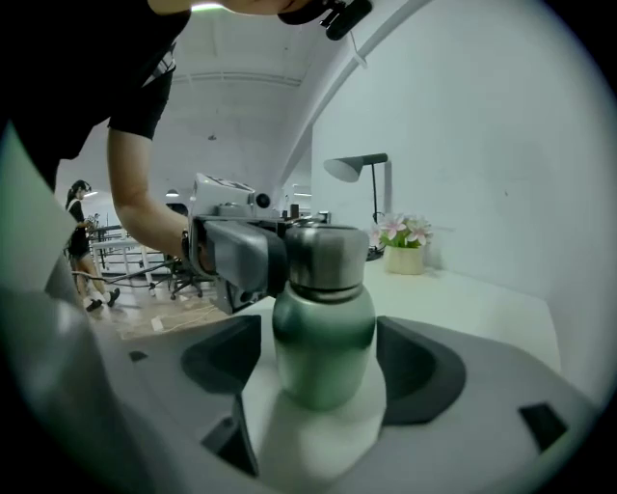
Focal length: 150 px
Order point (210, 139) and the green bottle @ (323, 339) by distance to the camera: which is closest? green bottle @ (323, 339)
What depth would a depth sensor at the camera report for point (409, 252), in cm? 37.2
Can you tell how much farther the camera is from point (411, 144) than from point (254, 265), in cm? 39.3
Tell me how far into the scene point (257, 120) sits, measured from the camera. Give it in cm. 273.8
Camera-to-point (207, 298) range, in cm? 158.6
